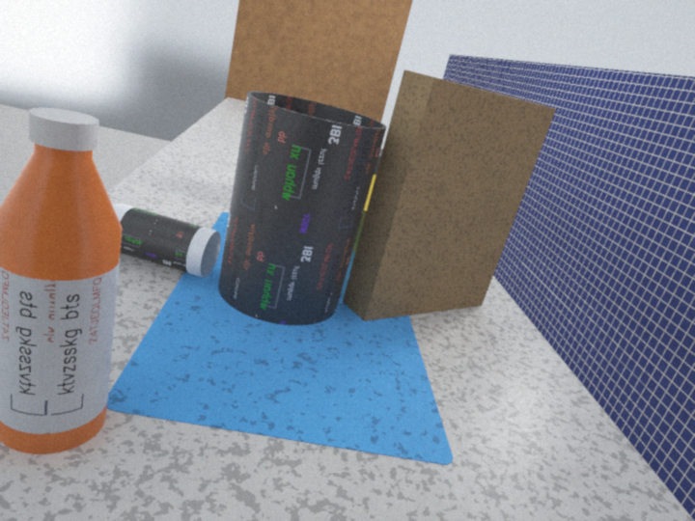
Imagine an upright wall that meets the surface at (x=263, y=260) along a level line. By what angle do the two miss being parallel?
1 deg
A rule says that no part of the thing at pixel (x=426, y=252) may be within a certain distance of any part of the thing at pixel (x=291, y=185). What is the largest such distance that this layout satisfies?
0.5 centimeters
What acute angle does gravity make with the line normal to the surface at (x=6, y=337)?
90 deg
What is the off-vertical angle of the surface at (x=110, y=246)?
0 deg
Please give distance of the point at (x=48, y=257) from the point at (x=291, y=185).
21.9 centimeters
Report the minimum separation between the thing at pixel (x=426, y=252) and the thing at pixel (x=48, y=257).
26.4 centimeters
